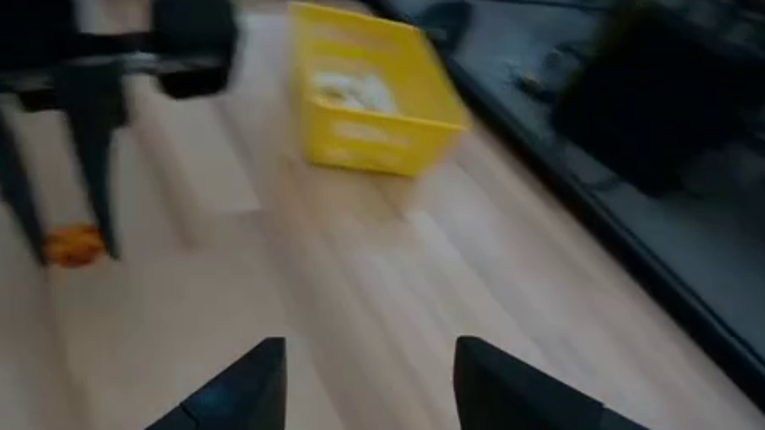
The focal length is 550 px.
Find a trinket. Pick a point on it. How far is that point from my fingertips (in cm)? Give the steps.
Where the fingertips would meet: pixel (370, 358), depth ≈ 10.9 cm
Trinket: pixel (75, 248), depth ≈ 22.9 cm
Ahead = object depth − fingertip depth = 22.9 − 10.9 = 12.0 cm
Right of the fingertips ≈ -11.1 cm
Down from the fingertips ≈ -2.5 cm
Straight-line distance = √(ahead² + right² + down²) = √(12.0² + (-11.1)² + (-2.5)²) = 16.5 cm
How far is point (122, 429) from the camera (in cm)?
23.6
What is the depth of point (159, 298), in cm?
28.7
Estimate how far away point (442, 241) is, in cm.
38.2
